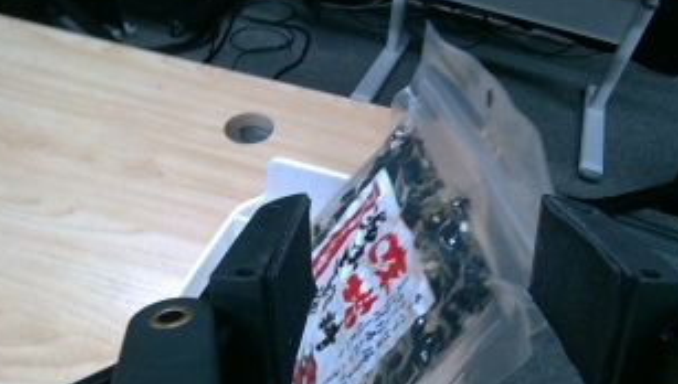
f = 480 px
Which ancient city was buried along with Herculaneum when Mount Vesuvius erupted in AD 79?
Pompeii was buried by that eruption.
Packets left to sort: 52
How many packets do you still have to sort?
You have 52 packets left to sort.
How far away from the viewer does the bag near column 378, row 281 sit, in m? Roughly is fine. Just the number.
0.22
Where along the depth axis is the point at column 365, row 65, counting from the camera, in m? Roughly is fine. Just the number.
1.69
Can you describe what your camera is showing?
A clear plastic bag of dark, dried-looking bits with a red and white label is between two black gripper fingers, beside a light wood table with a white object on it.
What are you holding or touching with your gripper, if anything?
A clear bag with a printed label is between your fingers, but it isn't clear whether they are touching it.
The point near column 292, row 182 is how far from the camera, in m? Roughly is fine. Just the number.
0.34
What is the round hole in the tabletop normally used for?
Passing cables through
